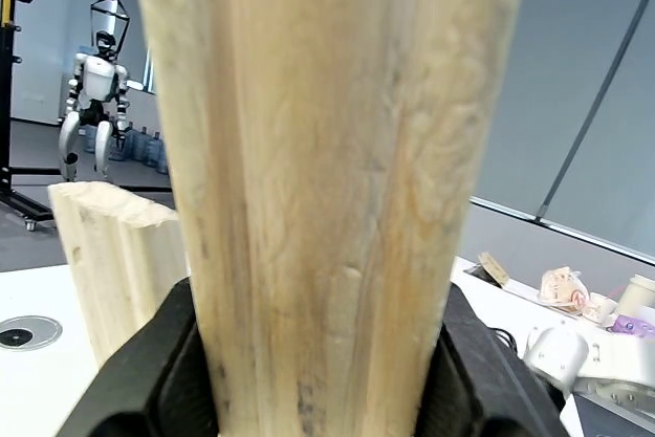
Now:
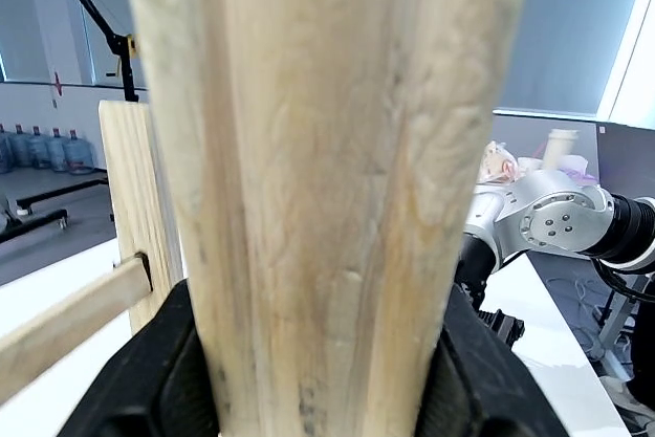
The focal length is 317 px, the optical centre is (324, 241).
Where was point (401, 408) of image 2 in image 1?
moved
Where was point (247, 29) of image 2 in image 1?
moved
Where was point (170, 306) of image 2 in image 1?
on the gripper
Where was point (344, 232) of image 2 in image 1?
moved
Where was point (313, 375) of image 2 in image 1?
moved
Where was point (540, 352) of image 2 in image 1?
out of view
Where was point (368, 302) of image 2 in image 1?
moved
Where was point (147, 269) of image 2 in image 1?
hidden
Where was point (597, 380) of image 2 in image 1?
out of view
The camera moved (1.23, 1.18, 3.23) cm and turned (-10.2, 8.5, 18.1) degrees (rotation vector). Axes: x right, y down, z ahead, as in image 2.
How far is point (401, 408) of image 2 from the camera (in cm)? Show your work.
In image 1: it moved, so can't triangulate
Depth by eye: about 6.4 cm
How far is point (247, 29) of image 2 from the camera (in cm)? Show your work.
In image 1: it moved, so can't triangulate
Depth by eye: about 4.2 cm
